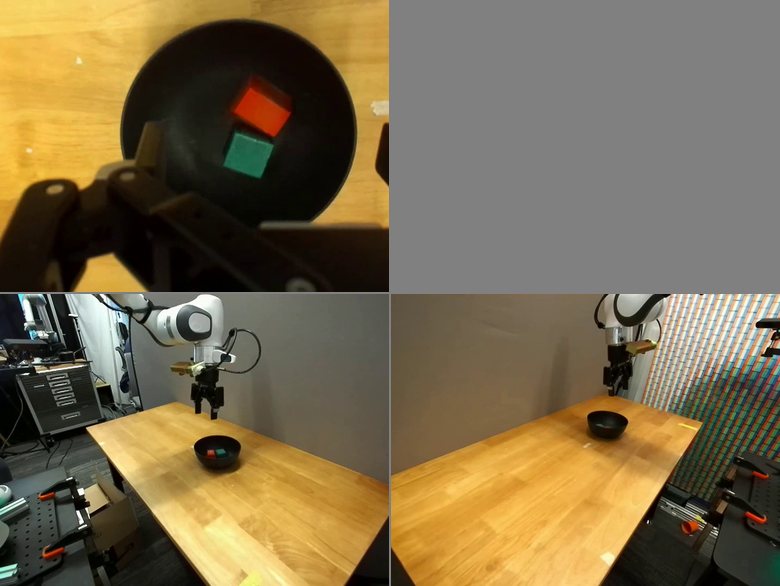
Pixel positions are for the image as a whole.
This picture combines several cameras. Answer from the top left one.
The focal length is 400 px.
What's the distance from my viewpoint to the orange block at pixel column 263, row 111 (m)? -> 0.312 metres from the camera.
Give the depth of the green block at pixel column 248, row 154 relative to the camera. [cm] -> 32.9 centimetres, roughly.
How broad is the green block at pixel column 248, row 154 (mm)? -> Looks like 35 millimetres.
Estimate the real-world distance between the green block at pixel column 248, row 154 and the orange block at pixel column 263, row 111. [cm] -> Close to 4.0 centimetres.
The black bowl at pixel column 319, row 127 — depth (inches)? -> Close to 12.8 inches.
